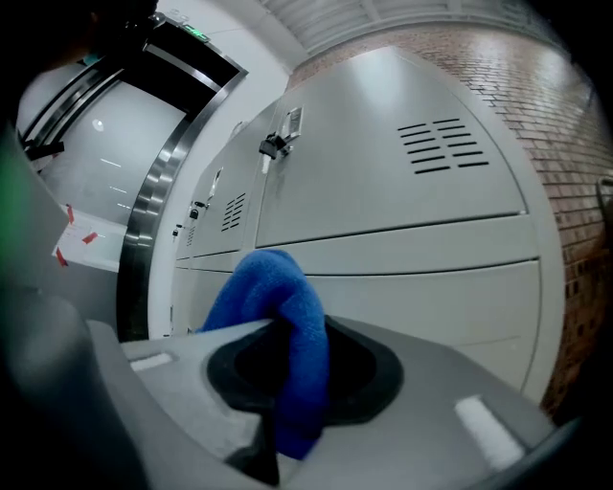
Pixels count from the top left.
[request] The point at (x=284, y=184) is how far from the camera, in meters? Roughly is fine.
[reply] 0.17
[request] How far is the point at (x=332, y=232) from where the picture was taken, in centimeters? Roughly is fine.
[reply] 12
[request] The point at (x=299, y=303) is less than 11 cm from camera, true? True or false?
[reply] True.
